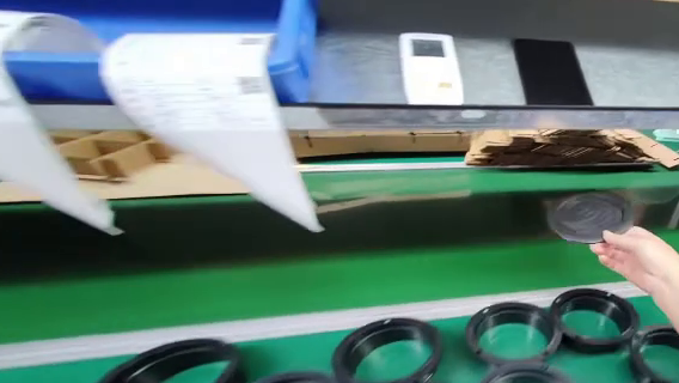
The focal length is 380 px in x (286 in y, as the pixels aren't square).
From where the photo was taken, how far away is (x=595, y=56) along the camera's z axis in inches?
16.44

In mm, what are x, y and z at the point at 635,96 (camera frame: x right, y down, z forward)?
(302, -153, 358)

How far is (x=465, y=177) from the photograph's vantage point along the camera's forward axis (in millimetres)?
1220

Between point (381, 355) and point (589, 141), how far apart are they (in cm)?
85.6

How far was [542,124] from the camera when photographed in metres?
0.344

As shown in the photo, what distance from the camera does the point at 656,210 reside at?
1.318m

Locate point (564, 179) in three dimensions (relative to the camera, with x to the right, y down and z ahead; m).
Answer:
(0.662, -0.076, 1.108)

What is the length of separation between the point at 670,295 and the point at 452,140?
921 mm

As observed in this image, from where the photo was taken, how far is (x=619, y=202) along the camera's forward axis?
418mm

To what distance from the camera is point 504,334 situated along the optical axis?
1.483 ft

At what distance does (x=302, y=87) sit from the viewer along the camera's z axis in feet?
1.327

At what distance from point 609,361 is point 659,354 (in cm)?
7.1

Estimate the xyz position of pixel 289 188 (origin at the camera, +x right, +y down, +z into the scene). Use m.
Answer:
(-0.035, -0.002, 0.359)

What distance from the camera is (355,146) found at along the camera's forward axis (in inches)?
46.11

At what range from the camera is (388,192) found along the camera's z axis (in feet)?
4.321
